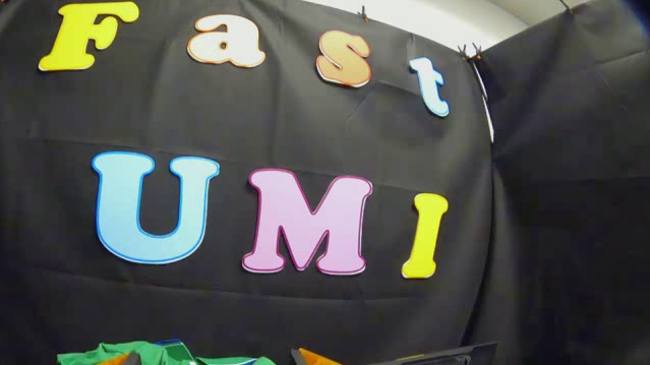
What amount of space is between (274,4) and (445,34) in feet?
2.974

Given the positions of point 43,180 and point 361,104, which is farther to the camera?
point 361,104

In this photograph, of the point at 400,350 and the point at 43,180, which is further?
the point at 400,350

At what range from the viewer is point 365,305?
110.0cm

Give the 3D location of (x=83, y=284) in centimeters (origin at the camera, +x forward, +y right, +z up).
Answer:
(74.1, -68.7, -33.8)

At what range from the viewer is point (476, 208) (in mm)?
1365

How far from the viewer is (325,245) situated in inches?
41.82

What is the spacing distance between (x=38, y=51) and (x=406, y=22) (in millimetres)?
1558

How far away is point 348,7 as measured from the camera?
4.269ft

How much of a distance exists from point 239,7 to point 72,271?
47.90 inches

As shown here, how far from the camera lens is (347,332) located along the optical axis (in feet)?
3.485

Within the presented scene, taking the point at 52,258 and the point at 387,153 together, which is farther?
the point at 387,153

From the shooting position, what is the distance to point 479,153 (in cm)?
142.2

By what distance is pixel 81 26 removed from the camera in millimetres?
838

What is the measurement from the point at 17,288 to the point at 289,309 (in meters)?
0.890

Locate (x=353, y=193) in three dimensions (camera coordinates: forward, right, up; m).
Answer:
(1.124, 0.097, -0.041)

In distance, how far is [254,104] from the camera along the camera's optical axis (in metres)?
1.035

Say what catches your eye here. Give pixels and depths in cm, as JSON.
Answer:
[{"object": "black cloth wall", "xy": [213, 304], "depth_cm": 88.8}]
